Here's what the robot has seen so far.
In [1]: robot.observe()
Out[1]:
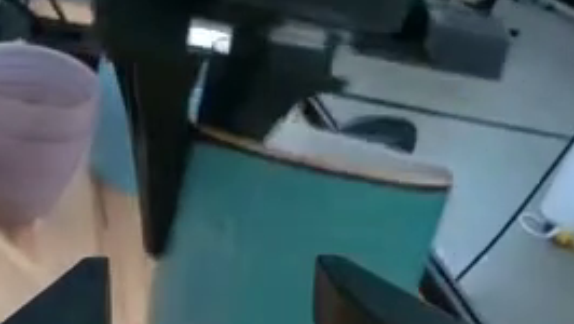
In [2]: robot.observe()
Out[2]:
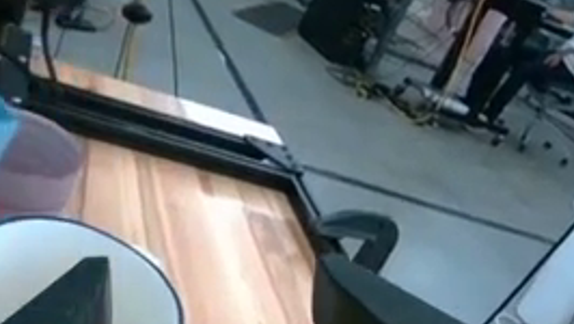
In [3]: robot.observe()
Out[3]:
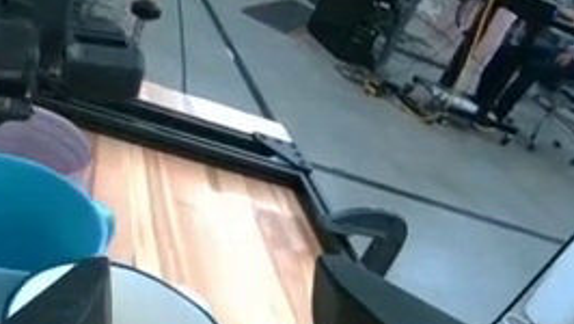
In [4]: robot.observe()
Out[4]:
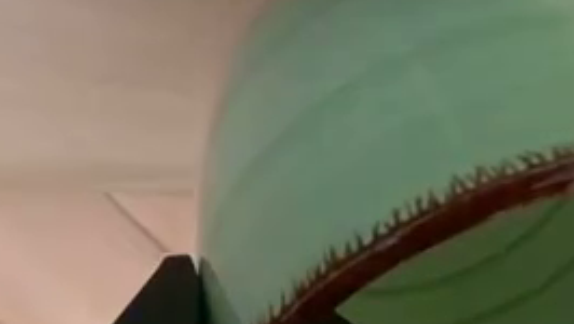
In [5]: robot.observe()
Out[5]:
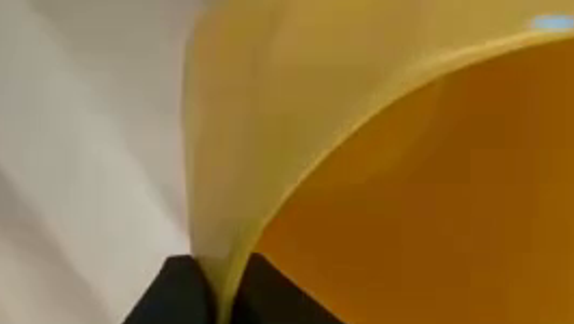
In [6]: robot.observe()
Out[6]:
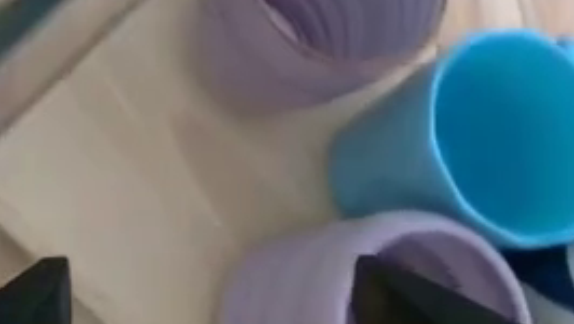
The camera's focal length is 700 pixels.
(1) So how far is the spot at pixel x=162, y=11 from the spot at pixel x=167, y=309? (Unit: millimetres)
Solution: 148 millimetres
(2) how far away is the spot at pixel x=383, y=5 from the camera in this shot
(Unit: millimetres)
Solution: 314 millimetres
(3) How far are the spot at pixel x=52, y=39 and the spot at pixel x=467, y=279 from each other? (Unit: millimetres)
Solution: 240 millimetres
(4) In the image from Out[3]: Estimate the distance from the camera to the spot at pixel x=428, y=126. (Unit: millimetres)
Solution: 4648 millimetres
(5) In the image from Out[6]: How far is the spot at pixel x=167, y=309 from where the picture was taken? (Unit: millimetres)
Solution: 325 millimetres
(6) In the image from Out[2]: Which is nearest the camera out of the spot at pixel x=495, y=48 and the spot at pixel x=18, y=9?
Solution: the spot at pixel x=18, y=9
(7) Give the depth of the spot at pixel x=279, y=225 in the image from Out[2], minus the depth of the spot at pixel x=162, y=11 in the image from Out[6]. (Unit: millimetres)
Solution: 375 millimetres
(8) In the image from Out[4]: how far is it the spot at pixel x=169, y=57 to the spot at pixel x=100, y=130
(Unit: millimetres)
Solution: 33 millimetres
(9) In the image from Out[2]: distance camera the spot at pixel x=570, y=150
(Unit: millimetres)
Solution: 5620 millimetres
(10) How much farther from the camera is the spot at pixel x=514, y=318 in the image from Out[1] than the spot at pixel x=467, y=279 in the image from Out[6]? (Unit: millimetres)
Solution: 1994 millimetres
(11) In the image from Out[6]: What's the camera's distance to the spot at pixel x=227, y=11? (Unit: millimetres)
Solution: 281 millimetres
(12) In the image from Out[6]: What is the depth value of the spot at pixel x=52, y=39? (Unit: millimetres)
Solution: 367 millimetres
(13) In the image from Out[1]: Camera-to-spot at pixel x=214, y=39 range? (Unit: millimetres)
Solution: 214 millimetres
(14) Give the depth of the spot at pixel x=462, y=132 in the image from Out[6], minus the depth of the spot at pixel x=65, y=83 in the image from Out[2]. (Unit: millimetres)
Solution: -376 millimetres
